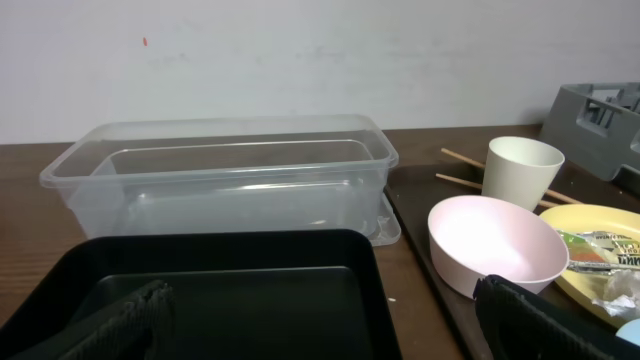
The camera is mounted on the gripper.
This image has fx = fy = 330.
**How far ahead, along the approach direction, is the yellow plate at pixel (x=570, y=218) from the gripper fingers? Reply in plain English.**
The forward offset of the yellow plate from the gripper's fingertips along the approach axis is 249 mm.

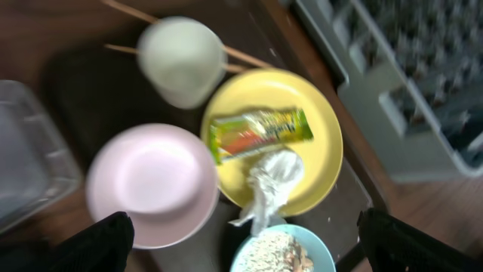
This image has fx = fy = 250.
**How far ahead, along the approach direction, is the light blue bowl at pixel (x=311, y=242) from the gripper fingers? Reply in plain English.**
The forward offset of the light blue bowl from the gripper's fingertips along the approach axis is 124 mm.

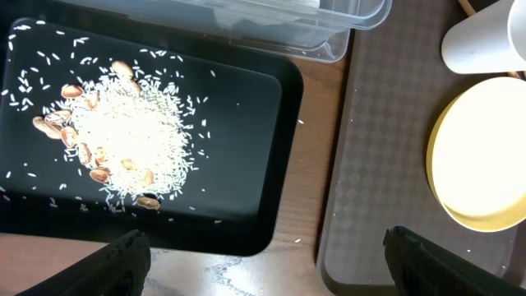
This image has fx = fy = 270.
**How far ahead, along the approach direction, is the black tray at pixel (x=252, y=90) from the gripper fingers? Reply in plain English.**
The forward offset of the black tray from the gripper's fingertips along the approach axis is 200 mm.

